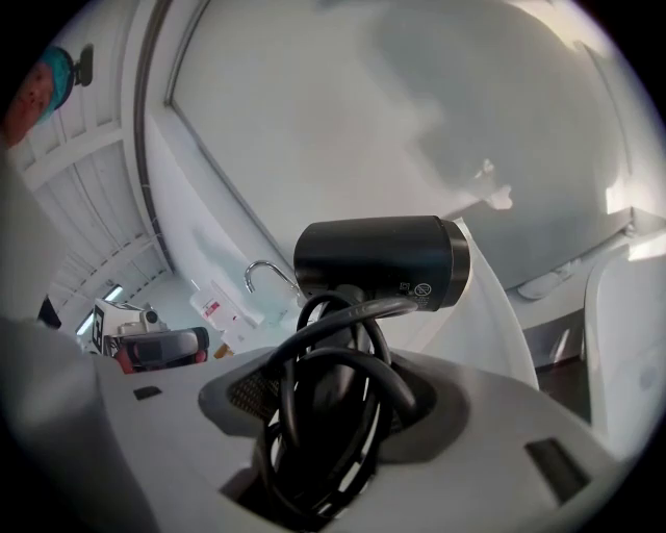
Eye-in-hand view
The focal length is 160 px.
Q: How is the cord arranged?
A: Looped into a bundle
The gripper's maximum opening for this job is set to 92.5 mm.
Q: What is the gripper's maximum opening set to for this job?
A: The gripper's maximum opening is set to 92.5 mm.
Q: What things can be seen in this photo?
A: There is a hair dryer with a cord, a curved faucet, a large mirror or panel, a white basin-like surface, and part of a person's head at the edge.
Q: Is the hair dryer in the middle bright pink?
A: No, the hair dryer is black.
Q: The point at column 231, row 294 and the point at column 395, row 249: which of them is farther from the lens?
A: point at column 231, row 294
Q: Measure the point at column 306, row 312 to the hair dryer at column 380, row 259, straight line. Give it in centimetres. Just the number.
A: 6.0
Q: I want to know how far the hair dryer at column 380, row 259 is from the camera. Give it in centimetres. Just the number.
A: 10.2
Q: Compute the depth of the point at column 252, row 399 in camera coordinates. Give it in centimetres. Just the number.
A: 6.2
